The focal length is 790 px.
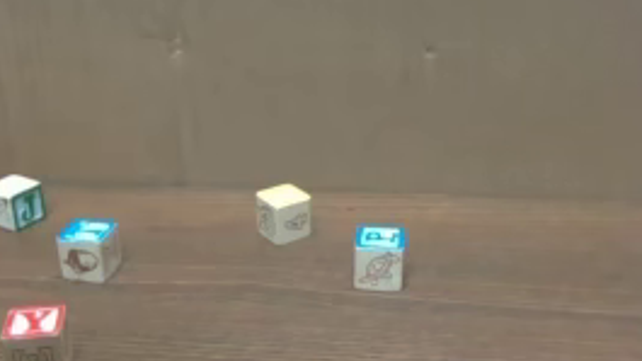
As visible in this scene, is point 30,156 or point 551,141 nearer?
point 551,141

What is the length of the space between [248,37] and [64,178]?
0.674 feet

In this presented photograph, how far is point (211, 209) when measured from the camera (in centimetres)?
60.6

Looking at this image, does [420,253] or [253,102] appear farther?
[253,102]

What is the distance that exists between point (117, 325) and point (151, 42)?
244 mm

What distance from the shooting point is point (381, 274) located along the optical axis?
0.491 m

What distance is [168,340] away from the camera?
443 millimetres

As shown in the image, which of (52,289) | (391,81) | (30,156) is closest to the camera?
(52,289)

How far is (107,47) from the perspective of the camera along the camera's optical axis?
0.611 m

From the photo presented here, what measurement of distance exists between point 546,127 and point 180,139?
0.286 metres

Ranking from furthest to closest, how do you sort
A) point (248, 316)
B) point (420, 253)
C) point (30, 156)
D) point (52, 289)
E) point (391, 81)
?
point (30, 156) → point (391, 81) → point (420, 253) → point (52, 289) → point (248, 316)

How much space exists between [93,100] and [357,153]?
21.7cm

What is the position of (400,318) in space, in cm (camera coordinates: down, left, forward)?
(8.2, -4.7, 46.3)

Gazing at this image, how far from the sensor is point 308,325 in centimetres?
45.7

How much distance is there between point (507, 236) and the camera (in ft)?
1.856

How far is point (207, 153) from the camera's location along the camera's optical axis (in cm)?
63.9

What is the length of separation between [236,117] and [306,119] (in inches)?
2.20

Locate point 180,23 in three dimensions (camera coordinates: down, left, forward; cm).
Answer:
(-11.9, 10.7, 59.8)

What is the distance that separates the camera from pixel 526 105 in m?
0.601

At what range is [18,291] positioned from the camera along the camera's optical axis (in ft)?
1.615

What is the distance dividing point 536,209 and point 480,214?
45 millimetres

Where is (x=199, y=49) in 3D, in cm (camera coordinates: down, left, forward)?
(-10.0, 9.3, 60.5)

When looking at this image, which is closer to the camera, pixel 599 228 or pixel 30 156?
pixel 599 228
